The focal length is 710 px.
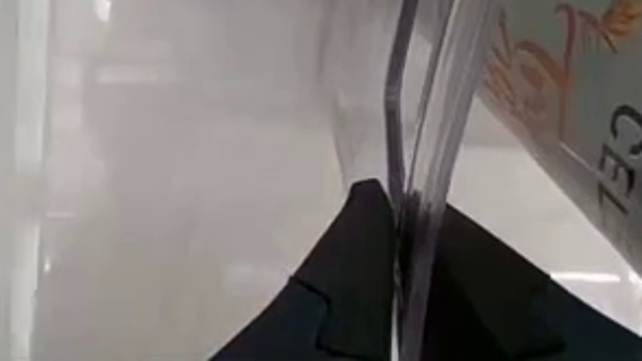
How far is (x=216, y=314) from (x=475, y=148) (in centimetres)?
10.0

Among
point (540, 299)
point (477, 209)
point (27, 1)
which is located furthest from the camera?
point (477, 209)

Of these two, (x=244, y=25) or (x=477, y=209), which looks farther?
(x=477, y=209)

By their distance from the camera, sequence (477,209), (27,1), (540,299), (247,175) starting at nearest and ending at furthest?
(540,299) → (27,1) → (247,175) → (477,209)

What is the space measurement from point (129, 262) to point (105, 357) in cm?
3.9

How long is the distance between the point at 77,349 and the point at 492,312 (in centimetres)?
19.4

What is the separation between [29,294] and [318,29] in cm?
11.8

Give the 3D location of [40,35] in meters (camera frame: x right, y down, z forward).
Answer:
(-0.070, -0.036, 0.175)

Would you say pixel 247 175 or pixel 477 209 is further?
pixel 477 209

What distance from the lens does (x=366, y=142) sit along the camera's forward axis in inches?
8.45

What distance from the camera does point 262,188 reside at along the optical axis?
215 mm

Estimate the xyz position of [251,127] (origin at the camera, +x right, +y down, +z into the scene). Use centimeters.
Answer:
(-2.0, -1.6, 20.3)

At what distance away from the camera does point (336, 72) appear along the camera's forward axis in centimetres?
19.9

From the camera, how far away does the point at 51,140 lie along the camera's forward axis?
191mm

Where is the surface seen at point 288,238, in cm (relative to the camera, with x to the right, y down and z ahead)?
(-1.0, 1.8, 22.8)

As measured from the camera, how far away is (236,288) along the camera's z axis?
23.5 centimetres

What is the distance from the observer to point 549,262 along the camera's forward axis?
0.850 feet

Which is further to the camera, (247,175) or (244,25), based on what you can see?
(247,175)

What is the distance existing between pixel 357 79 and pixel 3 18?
3.71 inches

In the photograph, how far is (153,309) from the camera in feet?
0.761

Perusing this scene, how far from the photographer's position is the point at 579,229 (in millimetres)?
253

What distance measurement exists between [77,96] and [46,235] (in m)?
0.046

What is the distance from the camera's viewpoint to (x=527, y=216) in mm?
244
